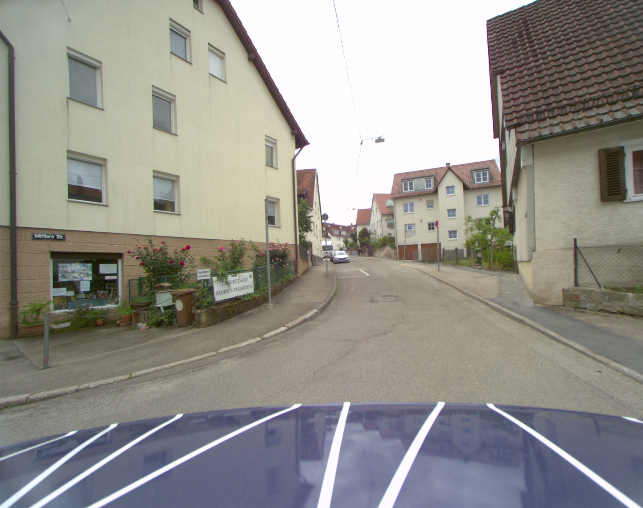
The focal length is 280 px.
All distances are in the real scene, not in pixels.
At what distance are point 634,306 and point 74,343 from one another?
38.8 ft

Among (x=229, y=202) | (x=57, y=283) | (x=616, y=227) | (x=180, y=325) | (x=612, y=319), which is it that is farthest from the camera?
(x=229, y=202)

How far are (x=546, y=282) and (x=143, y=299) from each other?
409 inches

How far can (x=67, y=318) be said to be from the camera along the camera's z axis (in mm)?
8294

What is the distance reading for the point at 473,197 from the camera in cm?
3181

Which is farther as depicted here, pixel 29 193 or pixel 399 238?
pixel 399 238

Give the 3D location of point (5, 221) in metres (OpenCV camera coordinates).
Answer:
(-7.84, -0.78, 7.84)

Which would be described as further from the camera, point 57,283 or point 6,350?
point 57,283

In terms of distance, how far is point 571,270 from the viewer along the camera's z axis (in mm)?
5459

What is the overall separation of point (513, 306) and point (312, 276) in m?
11.8

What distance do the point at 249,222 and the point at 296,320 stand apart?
7.28 m

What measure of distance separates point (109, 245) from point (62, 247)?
3.37 ft

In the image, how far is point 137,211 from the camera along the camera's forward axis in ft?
32.7

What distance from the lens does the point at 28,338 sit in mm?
7615

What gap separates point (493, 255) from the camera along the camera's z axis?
13.2m

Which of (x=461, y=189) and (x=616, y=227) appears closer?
(x=616, y=227)

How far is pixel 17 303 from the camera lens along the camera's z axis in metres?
7.90

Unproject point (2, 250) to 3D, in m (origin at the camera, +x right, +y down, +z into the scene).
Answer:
(-7.90, -0.06, 7.81)

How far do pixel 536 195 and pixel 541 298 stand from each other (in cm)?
237

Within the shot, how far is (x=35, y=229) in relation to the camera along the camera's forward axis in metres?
8.22

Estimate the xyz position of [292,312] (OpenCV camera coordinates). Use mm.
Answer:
(-763, 1674, 7924)

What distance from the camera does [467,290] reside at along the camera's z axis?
29.4 feet

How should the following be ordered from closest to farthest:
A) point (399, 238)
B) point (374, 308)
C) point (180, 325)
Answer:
point (180, 325) < point (374, 308) < point (399, 238)
